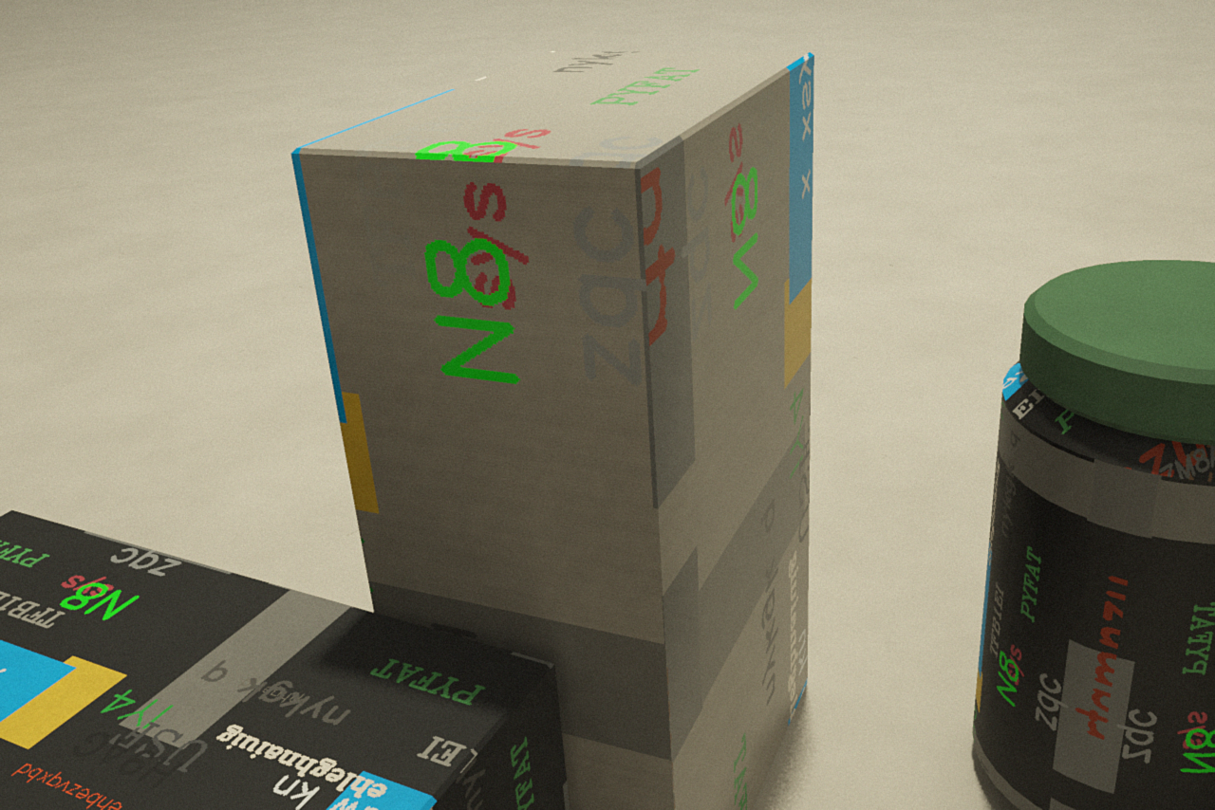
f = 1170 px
Operator: distance from camera to the surface at column 824, row 180?
Robot: roughly 79.6 cm
Operator: Estimate the real-world distance between the box near column 589, row 393 and the surface at column 656, row 213.
Robot: roughly 3.2 cm
Operator: What is the distance between the camera and the box near column 589, row 393?
Robot: roughly 19.1 cm
Operator: please estimate depth for the surface at column 372, row 799
Robot: roughly 18.6 cm
Operator: Looking at this photo, what's the depth of the surface at column 480, row 291?
Robot: roughly 19.2 cm
